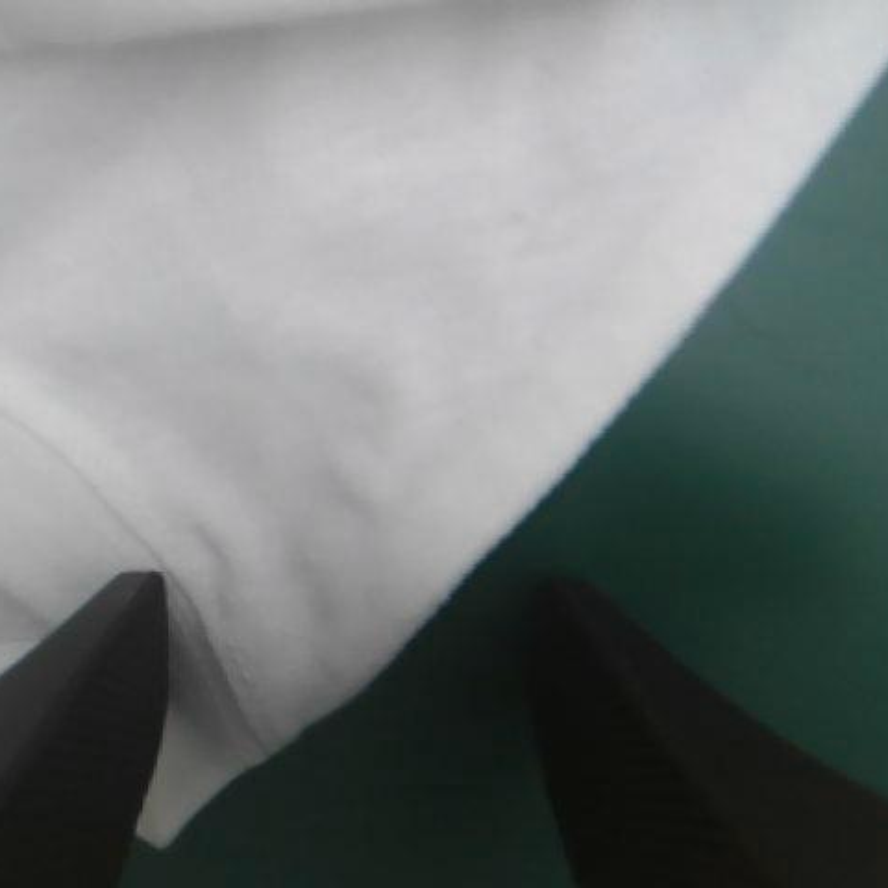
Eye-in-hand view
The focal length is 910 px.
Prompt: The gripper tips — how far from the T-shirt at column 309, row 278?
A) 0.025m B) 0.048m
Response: B)

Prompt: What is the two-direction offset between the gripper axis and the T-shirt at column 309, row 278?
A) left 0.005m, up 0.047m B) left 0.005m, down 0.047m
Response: A)

